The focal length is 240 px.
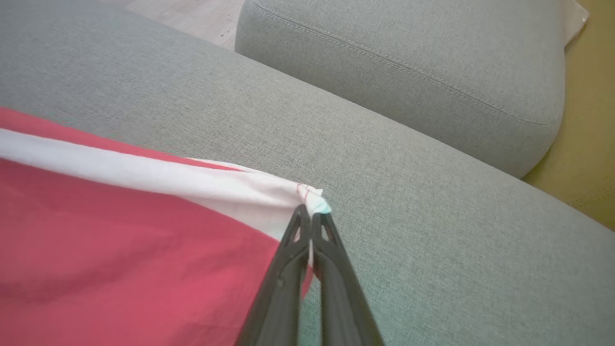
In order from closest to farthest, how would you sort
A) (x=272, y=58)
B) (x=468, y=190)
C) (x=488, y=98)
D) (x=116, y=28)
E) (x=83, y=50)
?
(x=468, y=190)
(x=83, y=50)
(x=116, y=28)
(x=488, y=98)
(x=272, y=58)

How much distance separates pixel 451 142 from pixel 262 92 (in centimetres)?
30.2

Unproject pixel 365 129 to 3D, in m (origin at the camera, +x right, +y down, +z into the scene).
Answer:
(0.057, -0.062, 0.234)

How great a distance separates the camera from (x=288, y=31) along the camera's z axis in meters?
0.37

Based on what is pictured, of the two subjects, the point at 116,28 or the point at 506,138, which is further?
the point at 506,138

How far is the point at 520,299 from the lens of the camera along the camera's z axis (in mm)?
169

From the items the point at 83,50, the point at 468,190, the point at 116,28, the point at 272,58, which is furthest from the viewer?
the point at 272,58

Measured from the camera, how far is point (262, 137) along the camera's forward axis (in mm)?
208

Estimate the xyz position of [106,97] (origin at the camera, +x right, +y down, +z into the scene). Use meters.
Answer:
(-0.185, -0.087, 0.211)

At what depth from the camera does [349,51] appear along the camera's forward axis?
0.35 m

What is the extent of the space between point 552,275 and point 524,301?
4.2cm

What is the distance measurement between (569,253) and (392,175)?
0.17m

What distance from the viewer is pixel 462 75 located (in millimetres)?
330

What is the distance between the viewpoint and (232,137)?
203 millimetres

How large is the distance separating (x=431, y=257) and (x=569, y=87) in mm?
464

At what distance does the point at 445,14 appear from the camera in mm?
368

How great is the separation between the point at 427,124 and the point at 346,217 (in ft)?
0.90

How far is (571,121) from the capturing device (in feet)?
1.17

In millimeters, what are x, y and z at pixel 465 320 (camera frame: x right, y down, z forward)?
(108, 87, 157)

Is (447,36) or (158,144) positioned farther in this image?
(447,36)

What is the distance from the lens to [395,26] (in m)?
0.35

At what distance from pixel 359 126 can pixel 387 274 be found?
141mm
